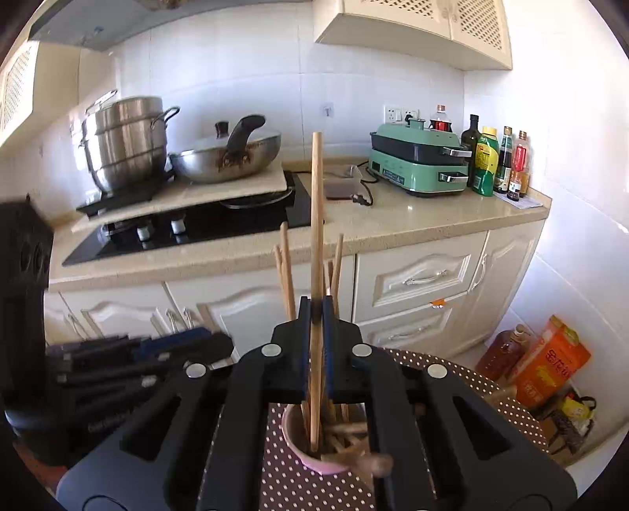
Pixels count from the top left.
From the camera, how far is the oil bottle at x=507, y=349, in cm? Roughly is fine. 70
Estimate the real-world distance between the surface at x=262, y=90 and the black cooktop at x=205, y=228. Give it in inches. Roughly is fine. 24
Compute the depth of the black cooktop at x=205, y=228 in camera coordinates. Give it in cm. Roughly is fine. 52
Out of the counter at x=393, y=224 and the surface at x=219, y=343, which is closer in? surface at x=219, y=343
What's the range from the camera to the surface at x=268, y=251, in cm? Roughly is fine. 43
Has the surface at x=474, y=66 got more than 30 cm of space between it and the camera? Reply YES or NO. YES
